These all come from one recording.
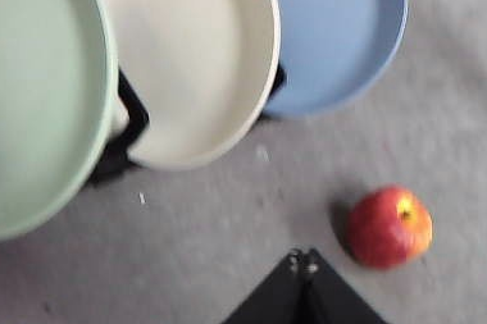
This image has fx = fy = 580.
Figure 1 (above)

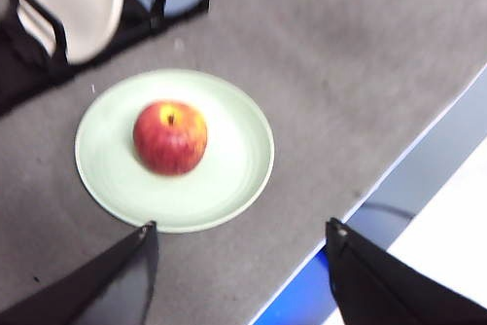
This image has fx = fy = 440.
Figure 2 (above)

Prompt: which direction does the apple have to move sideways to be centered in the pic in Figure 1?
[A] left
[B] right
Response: A

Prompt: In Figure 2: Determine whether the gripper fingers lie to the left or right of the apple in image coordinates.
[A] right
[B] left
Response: A

